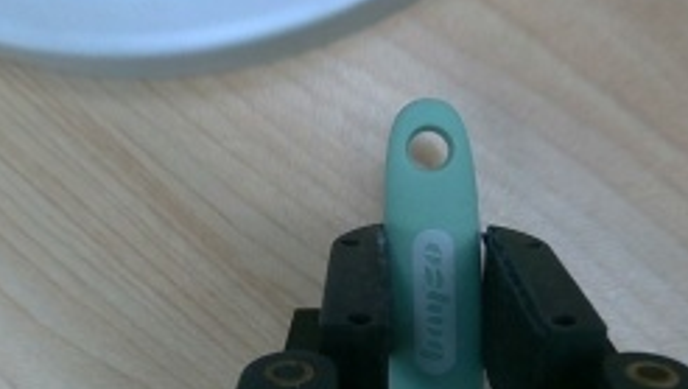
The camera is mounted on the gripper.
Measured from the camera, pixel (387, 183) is 10 cm away.
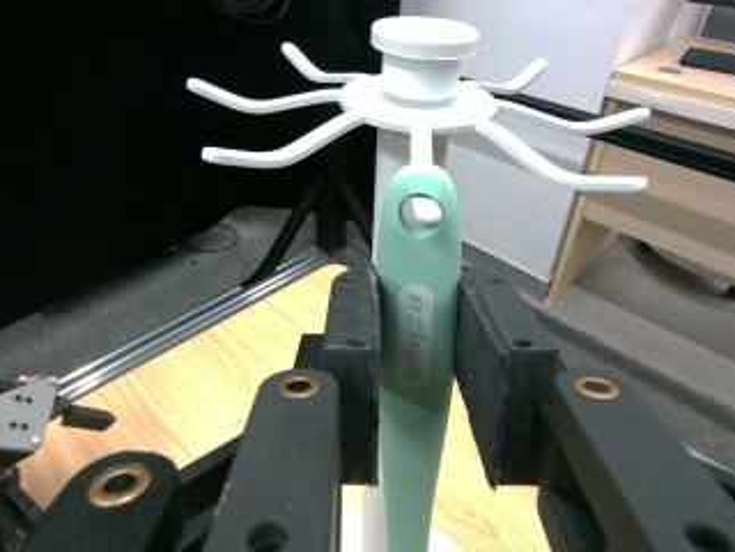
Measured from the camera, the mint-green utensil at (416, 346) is 11 cm away.
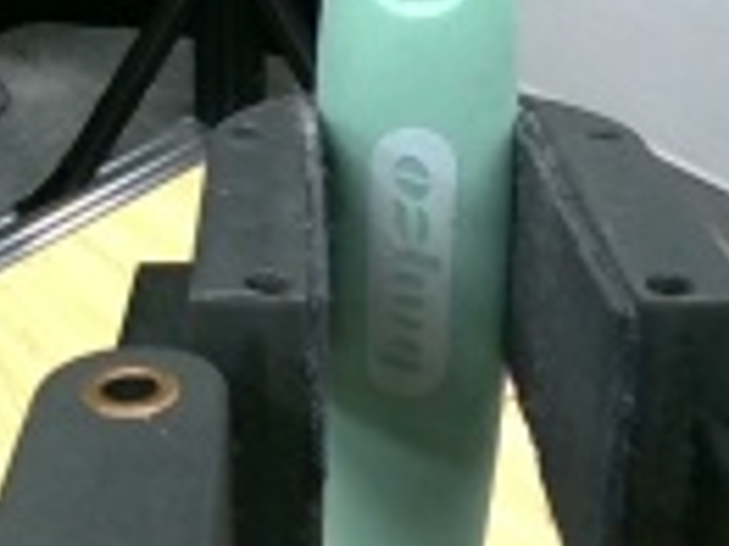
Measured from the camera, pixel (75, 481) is 6 cm away.
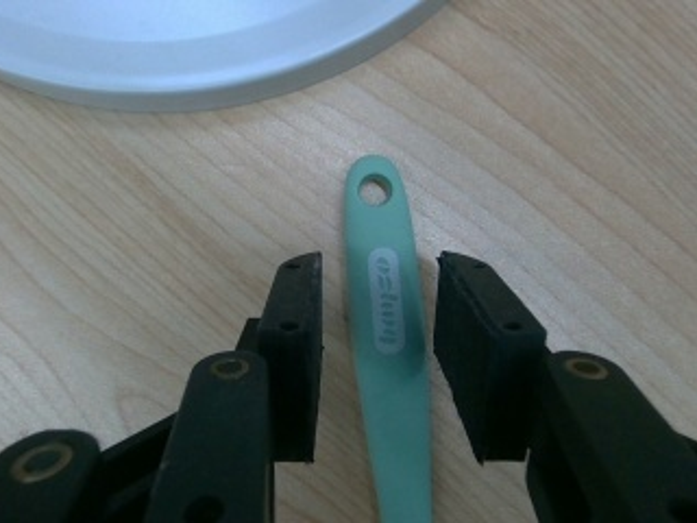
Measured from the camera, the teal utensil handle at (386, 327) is 11 cm away.
